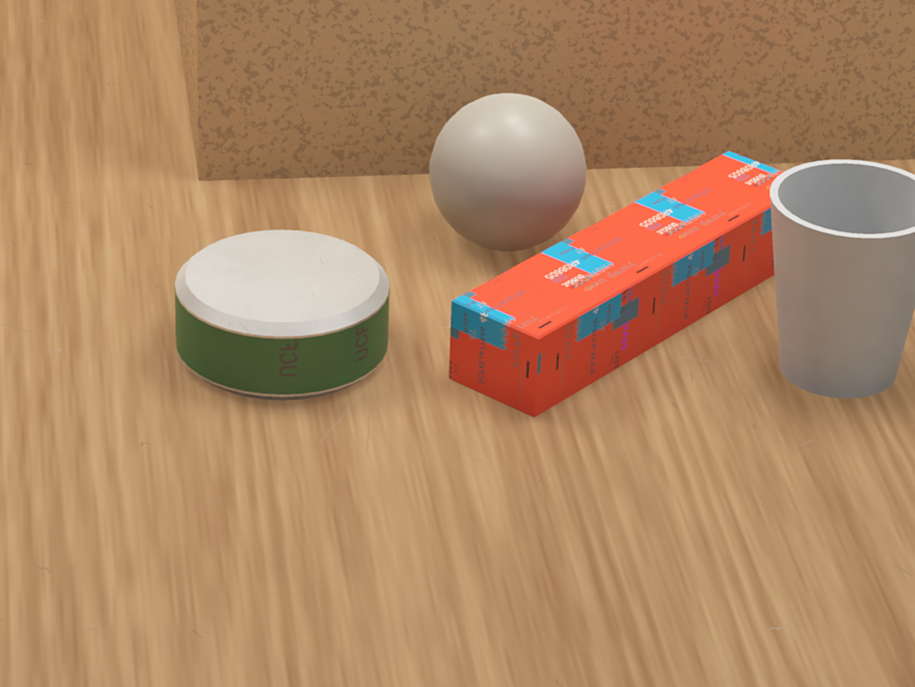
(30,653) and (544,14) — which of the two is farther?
(544,14)

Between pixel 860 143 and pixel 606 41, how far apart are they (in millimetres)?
131

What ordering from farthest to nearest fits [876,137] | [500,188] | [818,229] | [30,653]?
[876,137]
[500,188]
[818,229]
[30,653]

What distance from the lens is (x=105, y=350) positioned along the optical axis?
126.5 centimetres

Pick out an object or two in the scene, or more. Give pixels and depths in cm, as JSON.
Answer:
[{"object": "ball", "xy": [508, 172], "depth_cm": 130.8}, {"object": "cup", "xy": [842, 274], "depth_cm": 121.6}]

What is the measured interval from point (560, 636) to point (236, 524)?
5.27 inches

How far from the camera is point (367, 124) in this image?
1.40 metres

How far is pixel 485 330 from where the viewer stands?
48.40 inches

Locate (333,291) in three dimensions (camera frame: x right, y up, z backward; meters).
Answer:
(-0.049, 0.020, -1.241)

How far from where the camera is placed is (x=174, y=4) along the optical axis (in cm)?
156.7

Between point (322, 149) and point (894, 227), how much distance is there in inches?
10.82

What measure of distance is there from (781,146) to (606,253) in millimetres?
186

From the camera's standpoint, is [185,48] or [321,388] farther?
[185,48]

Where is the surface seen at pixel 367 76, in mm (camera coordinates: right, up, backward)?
(-40, 117, -1384)

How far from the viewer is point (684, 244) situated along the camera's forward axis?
128.2 cm

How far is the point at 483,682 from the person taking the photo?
42.39 inches

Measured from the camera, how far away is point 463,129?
51.94 inches

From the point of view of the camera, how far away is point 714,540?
1.16 metres
